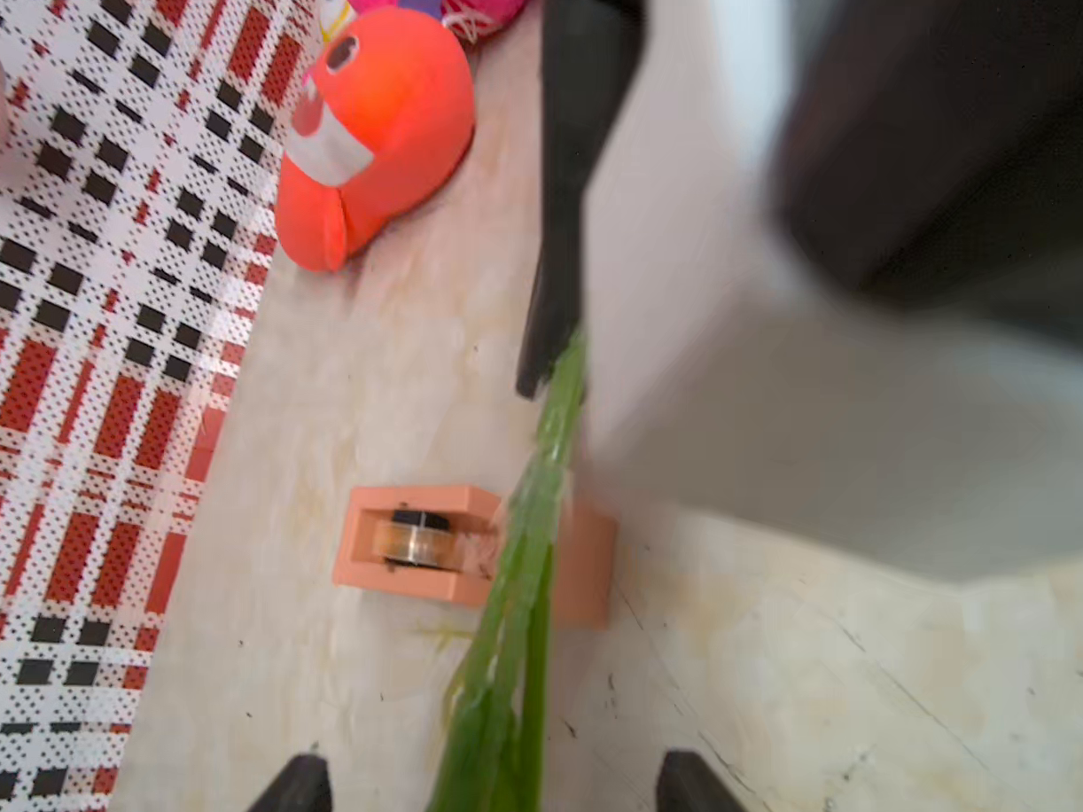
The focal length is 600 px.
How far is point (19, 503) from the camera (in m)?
0.464
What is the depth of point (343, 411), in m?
0.412
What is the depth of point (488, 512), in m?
0.242
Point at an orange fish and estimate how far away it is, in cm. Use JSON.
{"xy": [382, 122], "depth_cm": 33.2}
